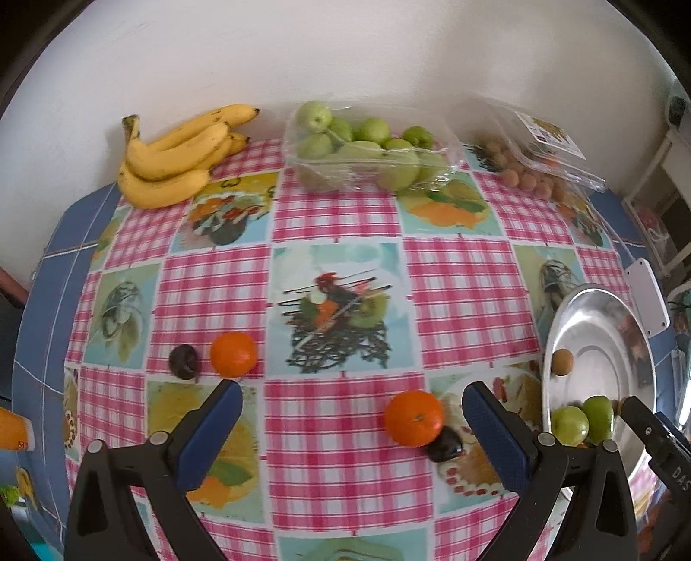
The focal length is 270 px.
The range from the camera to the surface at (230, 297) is 219 mm.
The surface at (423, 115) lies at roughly 286 mm from the camera.
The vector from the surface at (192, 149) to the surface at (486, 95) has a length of 402 mm.
